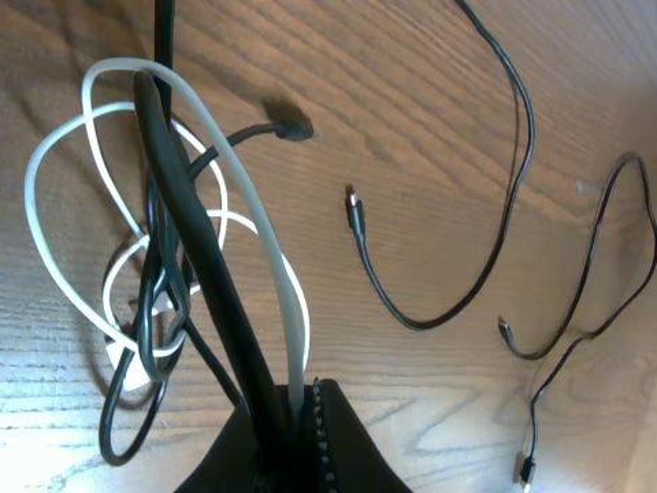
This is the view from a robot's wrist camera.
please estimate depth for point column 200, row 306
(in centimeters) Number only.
23.6

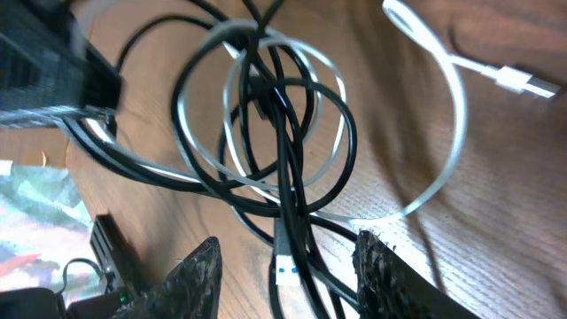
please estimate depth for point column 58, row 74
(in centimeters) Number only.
9.3

